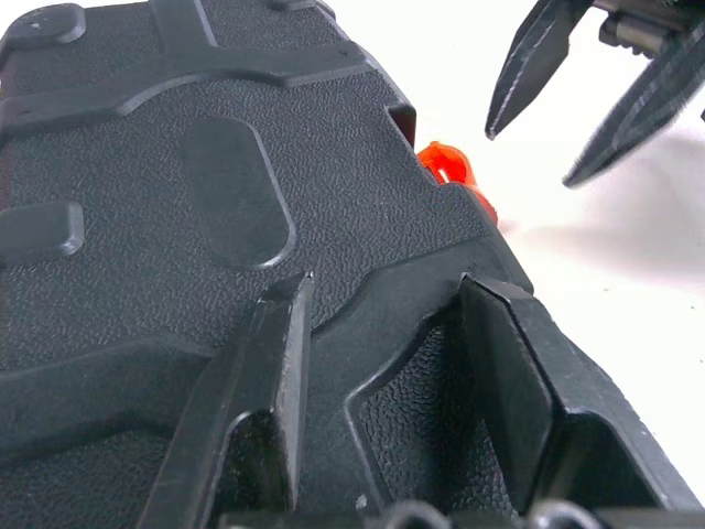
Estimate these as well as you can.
Q1. Please tell me the depth of the ribbed shell at 165,165 as seen from the camera. Use cm. Reply in plain English.
A1. From the viewpoint of this photo, the ribbed shell at 165,165 is 12.4 cm away.

Q2. Please tell me the depth of the point at 234,403 as seen from the camera. Use cm. Reply in plain English.
A2. From the viewpoint of this photo, the point at 234,403 is 6.2 cm away.

Q3. Please tell me the depth of the point at 355,311 as seen from the camera. Use cm. Reply in plain English.
A3. From the viewpoint of this photo, the point at 355,311 is 10.7 cm away.

Q4. Please tell me the depth of the point at 239,186 as seen from the camera. Use cm. Reply in plain English.
A4. From the viewpoint of this photo, the point at 239,186 is 12.1 cm away.

Q5. Please tell me the depth of the point at 177,40 as seen from the camera. Use cm. Reply in plain English.
A5. From the viewpoint of this photo, the point at 177,40 is 16.0 cm away.

Q6. Please tell me the depth of the point at 369,510 as seen from the camera. Use cm. Reply in plain English.
A6. From the viewpoint of this photo, the point at 369,510 is 8.0 cm away.

Q7. Give me the range from the camera to the point at 500,240. Use cm. Reply in plain English.
A7. Along the camera's viewing axis, the point at 500,240 is 11.5 cm out.

